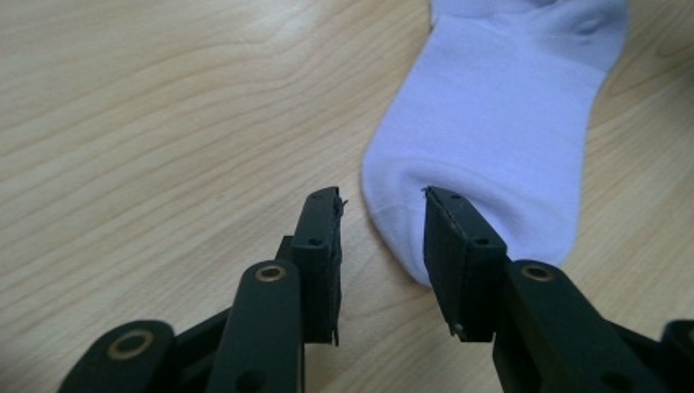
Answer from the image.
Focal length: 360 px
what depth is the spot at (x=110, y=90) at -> roughly 14.0 cm
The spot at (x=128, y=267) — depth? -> roughly 11.0 cm
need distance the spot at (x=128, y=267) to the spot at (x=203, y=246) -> roughly 2.3 cm
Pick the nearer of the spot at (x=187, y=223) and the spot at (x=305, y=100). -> the spot at (x=187, y=223)
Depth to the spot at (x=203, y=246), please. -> roughly 11.5 cm
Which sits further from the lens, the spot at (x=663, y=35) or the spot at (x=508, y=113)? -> the spot at (x=663, y=35)
